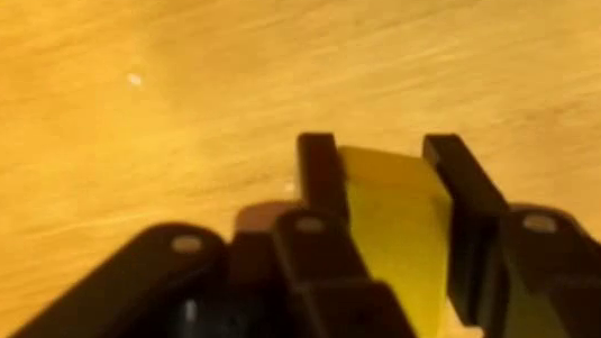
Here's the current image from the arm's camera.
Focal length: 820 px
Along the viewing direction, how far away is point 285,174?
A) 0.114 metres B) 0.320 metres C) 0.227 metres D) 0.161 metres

B)

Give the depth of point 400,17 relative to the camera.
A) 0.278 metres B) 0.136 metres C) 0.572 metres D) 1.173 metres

A)

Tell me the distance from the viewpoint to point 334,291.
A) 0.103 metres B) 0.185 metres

A)

